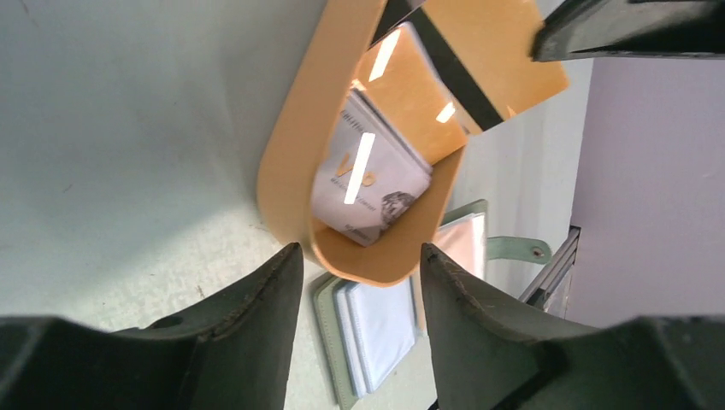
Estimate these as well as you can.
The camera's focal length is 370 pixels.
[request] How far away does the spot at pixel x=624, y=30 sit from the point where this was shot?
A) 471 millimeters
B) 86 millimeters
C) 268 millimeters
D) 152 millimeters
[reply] D
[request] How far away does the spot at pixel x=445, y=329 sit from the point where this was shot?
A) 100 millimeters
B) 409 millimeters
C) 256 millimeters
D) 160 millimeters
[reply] A
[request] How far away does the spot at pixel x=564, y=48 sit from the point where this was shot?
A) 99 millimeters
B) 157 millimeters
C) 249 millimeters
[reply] B
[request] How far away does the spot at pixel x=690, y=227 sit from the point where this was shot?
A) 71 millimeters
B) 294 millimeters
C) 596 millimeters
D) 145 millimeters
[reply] C
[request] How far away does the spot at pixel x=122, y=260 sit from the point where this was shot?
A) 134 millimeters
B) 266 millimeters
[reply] A
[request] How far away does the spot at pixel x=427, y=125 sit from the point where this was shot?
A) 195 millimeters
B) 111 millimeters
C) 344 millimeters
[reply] A
